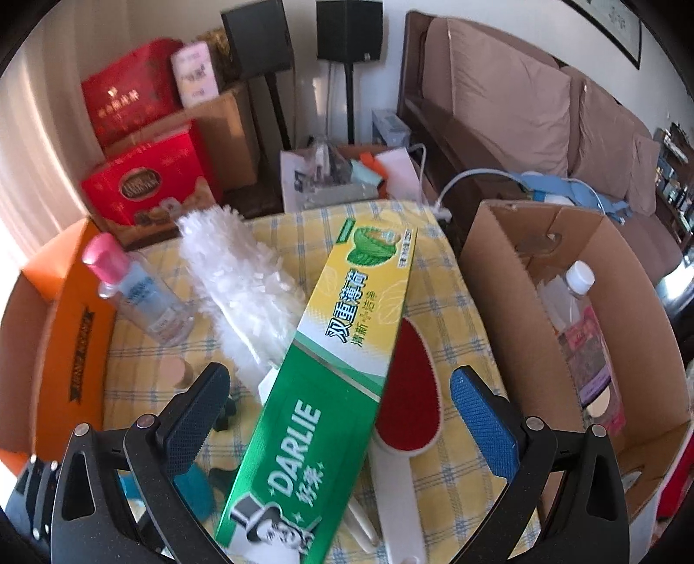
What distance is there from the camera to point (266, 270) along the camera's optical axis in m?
0.184

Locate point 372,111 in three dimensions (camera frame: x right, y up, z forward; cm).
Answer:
(12.2, 65.7, 83.1)

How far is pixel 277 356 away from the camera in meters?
0.166

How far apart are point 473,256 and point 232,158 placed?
23.42 inches

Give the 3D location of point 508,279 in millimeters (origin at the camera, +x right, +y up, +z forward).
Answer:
(143, 7, 194)

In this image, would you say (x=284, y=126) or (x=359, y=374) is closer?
(x=359, y=374)

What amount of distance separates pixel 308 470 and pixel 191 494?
11.1cm

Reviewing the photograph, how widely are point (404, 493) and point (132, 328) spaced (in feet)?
0.972

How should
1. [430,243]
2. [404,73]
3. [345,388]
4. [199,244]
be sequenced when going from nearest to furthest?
[345,388]
[199,244]
[430,243]
[404,73]

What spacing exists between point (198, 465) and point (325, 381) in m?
0.139

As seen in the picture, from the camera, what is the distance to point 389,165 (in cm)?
63.8

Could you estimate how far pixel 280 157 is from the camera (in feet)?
1.951

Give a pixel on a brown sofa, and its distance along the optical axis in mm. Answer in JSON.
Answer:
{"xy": [520, 113], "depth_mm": 539}

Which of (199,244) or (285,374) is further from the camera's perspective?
(199,244)

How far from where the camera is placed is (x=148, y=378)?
0.632 ft

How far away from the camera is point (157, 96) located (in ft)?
1.206

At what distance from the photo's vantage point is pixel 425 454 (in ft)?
0.513

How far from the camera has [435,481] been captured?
0.143 meters
